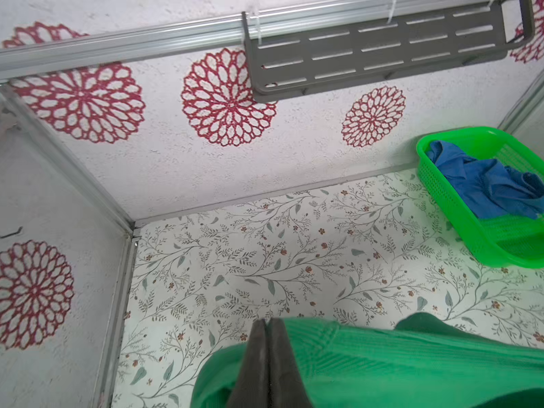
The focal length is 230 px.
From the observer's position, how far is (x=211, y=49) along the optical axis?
0.41m

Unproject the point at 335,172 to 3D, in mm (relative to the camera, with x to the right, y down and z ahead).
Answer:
(201, -95, 731)

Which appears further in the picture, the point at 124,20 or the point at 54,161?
the point at 54,161

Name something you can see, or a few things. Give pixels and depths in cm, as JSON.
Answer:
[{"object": "bright green basket", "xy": [457, 132], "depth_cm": 65.0}]

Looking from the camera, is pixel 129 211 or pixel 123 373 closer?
pixel 123 373

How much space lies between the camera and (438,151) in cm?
62.8

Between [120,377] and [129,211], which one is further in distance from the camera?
[129,211]

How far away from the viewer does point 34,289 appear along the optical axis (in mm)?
404

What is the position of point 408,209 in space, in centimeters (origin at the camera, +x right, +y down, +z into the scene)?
(37.6, 1.4, 63.2)

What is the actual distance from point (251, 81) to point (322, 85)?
12.3 cm

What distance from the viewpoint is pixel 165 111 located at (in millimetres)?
472

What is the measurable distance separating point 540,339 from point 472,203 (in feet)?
0.95

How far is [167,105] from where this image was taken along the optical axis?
0.46 metres

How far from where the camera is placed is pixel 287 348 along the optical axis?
0.246 feet

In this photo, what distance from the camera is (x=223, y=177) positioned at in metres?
0.65

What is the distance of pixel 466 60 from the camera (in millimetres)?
415

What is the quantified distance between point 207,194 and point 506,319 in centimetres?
74.8

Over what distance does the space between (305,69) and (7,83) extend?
19.69 inches
